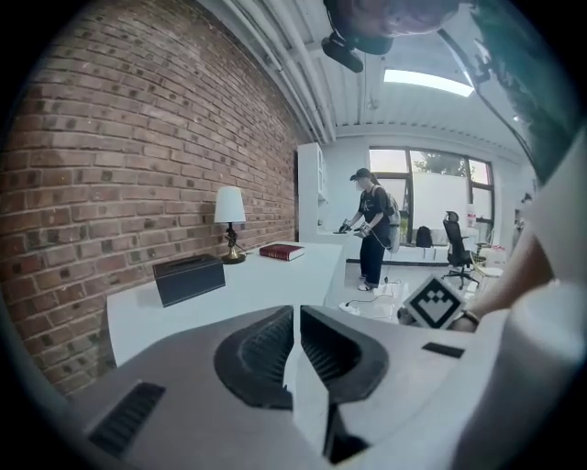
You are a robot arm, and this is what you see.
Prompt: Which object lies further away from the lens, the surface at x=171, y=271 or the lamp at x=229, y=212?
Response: I'd go with the lamp at x=229, y=212.

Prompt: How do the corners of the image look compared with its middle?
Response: The corners are black, while the middle is bright and clear.

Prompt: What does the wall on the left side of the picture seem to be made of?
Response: Reddish-brown bricks

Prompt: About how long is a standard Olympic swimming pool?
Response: An Olympic swimming pool is 50 metres long.

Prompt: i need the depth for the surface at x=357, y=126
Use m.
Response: Around 2.27 m.

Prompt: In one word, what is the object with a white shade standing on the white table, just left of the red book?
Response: Lamp

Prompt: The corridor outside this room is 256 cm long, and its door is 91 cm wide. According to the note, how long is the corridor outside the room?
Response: The corridor is 256 cm long.

